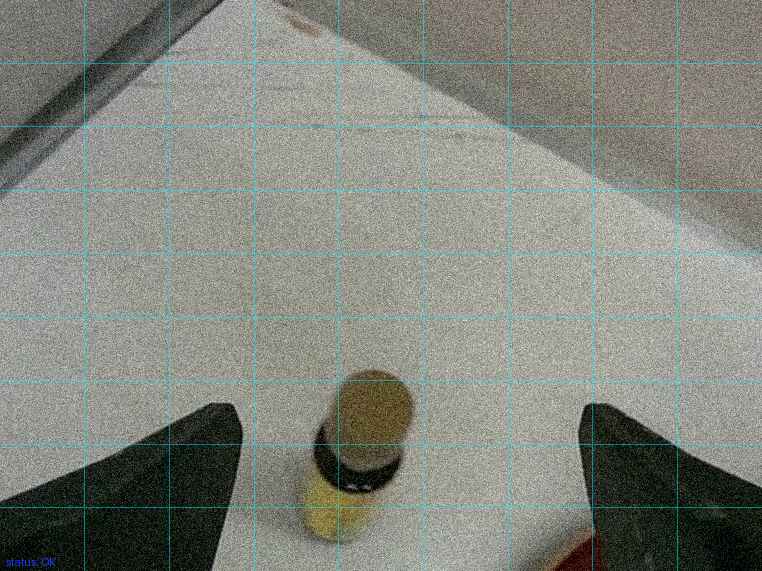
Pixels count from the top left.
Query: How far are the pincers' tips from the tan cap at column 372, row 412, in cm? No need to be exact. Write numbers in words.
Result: Eight centimetres
